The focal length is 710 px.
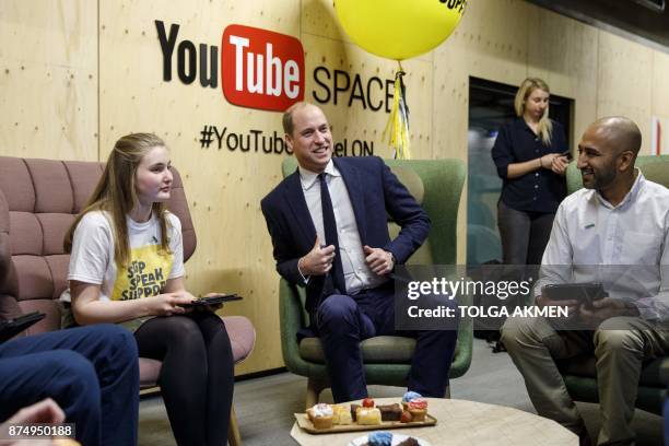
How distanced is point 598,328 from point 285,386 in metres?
1.71

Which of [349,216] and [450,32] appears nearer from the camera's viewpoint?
[349,216]

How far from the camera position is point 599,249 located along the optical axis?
2.58 meters

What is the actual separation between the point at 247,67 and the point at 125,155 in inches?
57.0

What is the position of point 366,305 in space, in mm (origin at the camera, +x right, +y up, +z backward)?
(121, -311, -2660)

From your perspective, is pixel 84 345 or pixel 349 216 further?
pixel 349 216

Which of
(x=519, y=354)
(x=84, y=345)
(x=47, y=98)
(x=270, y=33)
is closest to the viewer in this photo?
(x=84, y=345)

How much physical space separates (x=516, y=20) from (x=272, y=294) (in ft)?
9.74

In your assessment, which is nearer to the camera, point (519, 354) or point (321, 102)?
point (519, 354)

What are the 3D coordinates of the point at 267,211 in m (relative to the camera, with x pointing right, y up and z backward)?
(-0.27, 0.05, -2.84)

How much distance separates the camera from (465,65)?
16.0 feet

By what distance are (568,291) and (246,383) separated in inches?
71.4

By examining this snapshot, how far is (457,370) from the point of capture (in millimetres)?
2568

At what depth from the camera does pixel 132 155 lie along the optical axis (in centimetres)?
229

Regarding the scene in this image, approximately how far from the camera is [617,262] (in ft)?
8.34

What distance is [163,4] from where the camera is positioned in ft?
10.7

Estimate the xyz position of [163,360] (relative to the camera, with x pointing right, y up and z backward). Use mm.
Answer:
(-512, -411, -2115)

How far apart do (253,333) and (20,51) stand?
150cm

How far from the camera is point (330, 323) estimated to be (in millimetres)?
2438

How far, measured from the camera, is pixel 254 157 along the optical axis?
3684 millimetres

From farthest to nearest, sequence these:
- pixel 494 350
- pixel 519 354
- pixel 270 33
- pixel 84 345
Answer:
1. pixel 494 350
2. pixel 270 33
3. pixel 519 354
4. pixel 84 345

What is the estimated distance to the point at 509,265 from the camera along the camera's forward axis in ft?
14.6

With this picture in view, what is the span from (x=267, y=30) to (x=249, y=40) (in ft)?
0.46
